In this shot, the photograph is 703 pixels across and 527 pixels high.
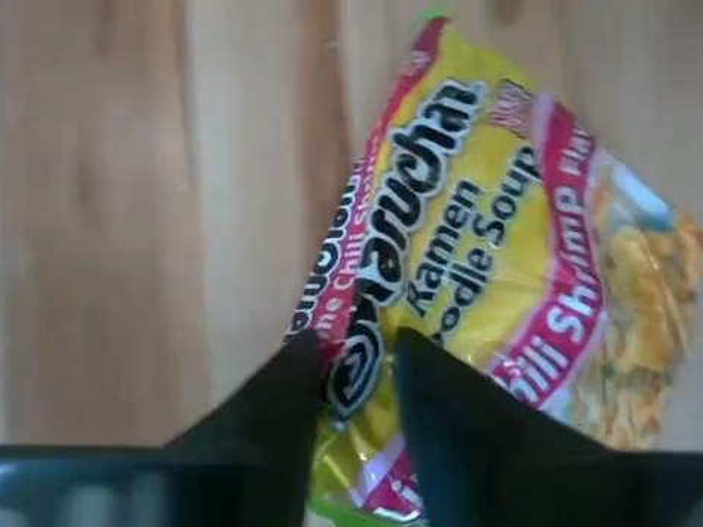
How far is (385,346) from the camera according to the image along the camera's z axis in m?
0.101

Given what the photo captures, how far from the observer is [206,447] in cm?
5.4

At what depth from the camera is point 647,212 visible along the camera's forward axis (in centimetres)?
13.4

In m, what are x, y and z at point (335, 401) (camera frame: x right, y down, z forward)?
(-0.003, 0.027, 0.095)

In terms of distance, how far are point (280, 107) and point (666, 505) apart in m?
0.110

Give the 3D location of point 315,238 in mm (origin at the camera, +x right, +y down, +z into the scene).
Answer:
(-10, -6, 123)

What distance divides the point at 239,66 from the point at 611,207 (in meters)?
0.102

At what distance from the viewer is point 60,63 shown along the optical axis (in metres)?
0.100

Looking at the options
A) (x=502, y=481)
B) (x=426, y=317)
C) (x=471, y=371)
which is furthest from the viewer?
(x=426, y=317)

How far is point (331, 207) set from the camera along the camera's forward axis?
0.413 feet

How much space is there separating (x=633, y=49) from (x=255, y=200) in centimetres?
15.5

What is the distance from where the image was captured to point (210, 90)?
114 millimetres

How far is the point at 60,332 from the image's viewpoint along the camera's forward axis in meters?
0.097

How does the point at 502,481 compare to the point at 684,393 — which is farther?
the point at 684,393

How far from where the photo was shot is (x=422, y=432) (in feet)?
0.285

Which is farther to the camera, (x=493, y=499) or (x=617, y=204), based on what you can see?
(x=617, y=204)

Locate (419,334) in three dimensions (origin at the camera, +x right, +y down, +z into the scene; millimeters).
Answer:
(14, 15, 103)

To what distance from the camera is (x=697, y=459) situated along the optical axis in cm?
3.7

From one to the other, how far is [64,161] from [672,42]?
21.5 cm

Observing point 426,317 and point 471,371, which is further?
point 426,317

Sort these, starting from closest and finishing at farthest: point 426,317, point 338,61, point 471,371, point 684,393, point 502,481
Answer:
point 502,481 < point 471,371 < point 426,317 < point 338,61 < point 684,393

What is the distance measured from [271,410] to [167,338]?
0.166 feet
